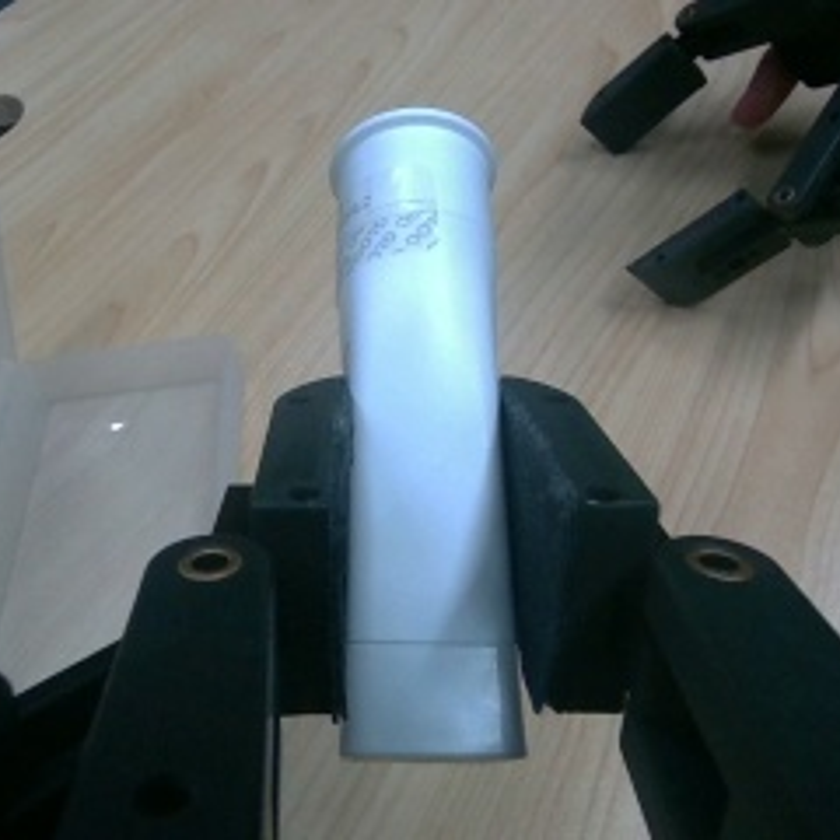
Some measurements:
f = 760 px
**The wooden table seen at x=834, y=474 is how far from the camera?**
8 in.

**Camera distance of the silver tube?**
4 in.

